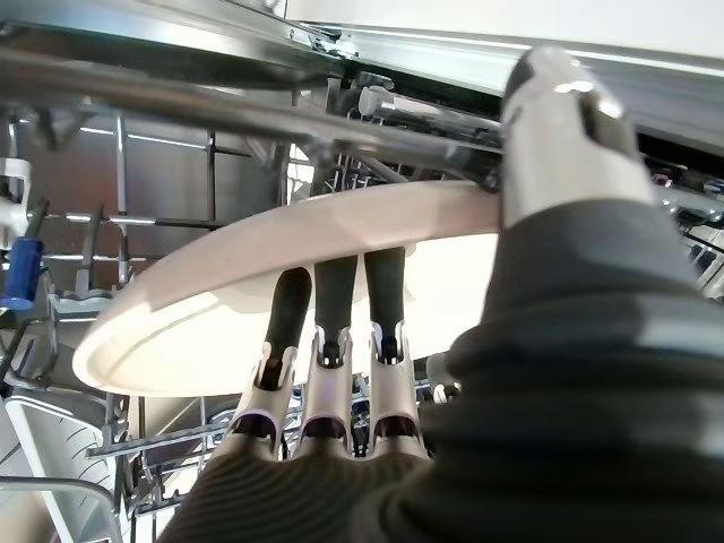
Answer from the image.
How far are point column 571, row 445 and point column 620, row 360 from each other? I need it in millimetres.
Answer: Around 12 millimetres.
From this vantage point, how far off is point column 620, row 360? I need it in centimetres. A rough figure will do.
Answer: Close to 4 centimetres.
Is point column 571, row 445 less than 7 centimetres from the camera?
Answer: Yes
